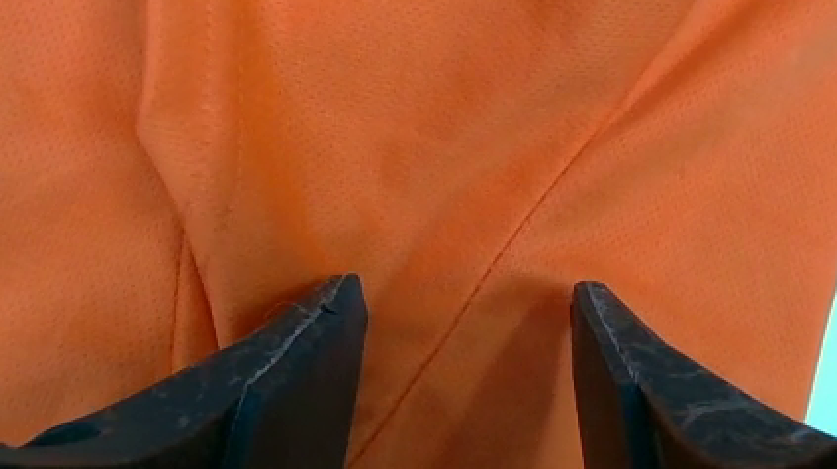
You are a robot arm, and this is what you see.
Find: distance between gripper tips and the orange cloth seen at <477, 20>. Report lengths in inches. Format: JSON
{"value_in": 2.2}
